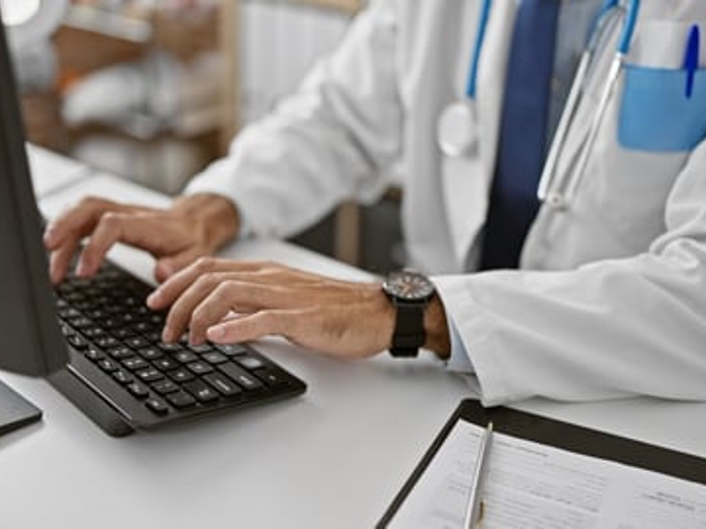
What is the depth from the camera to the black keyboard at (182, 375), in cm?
84.6
